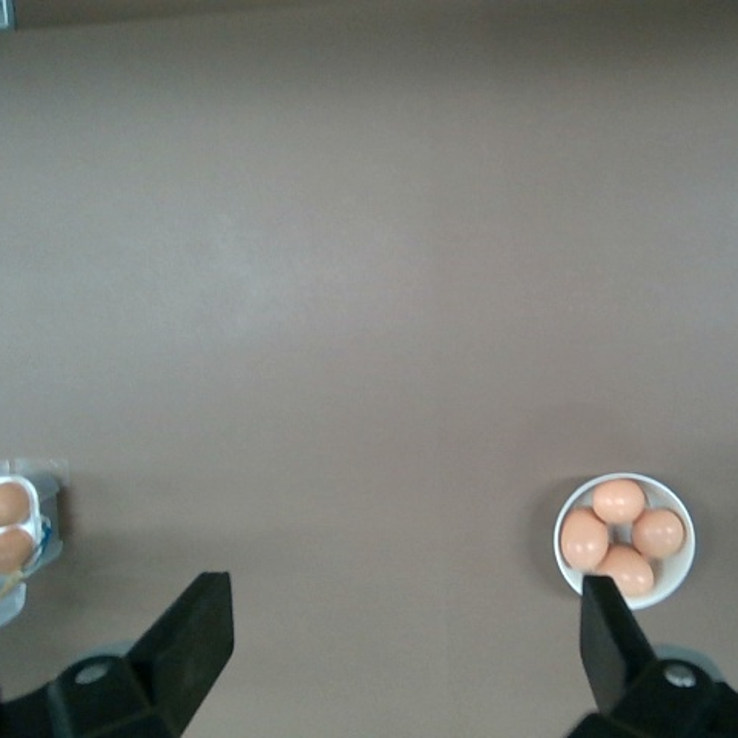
Depth to the smooth orange-brown egg located at (623,565), please. Report lengths in inches. No need to be exact. Say it as you would aloud.
Twenty inches.
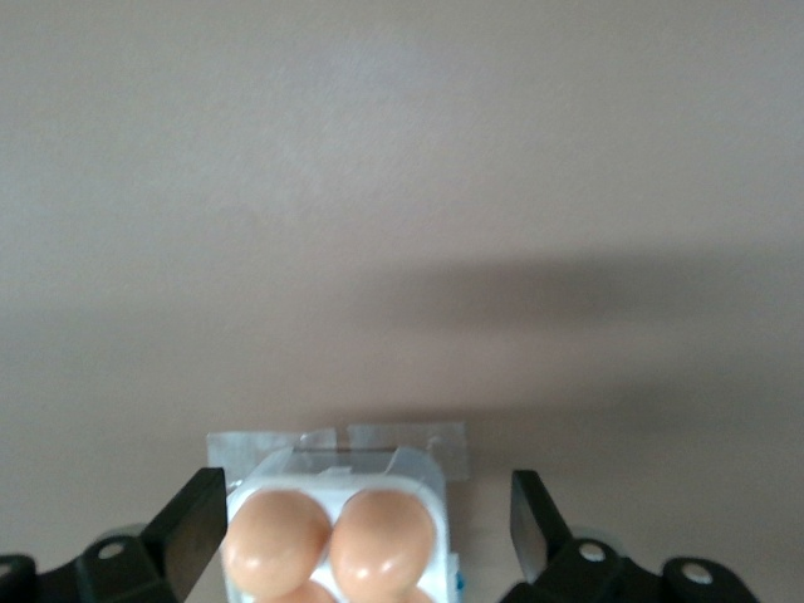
Depth to the egg located at (383,534), please. Report lengths in inches. No need to be exact. Say it as you would aloud.
Seven inches.
